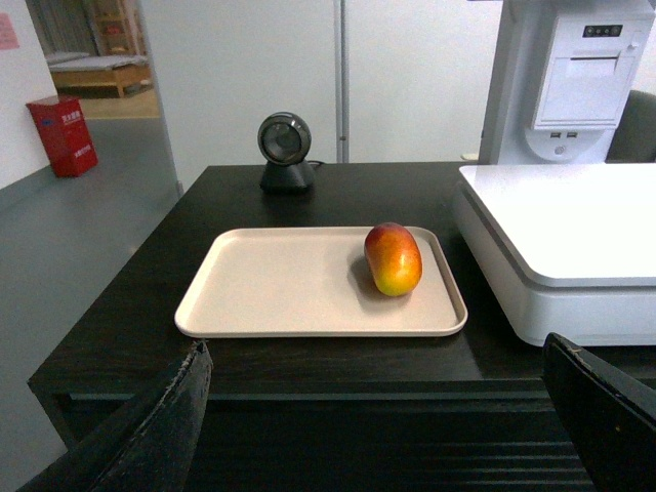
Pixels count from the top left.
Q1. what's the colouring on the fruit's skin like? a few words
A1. red blending into orange-yellow

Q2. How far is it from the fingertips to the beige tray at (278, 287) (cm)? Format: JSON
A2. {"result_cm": 39.4}

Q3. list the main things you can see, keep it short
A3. mango, beige tray, black table, round black device, white machine, red box

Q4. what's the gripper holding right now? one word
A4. nothing

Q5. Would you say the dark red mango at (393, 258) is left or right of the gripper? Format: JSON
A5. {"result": "right"}

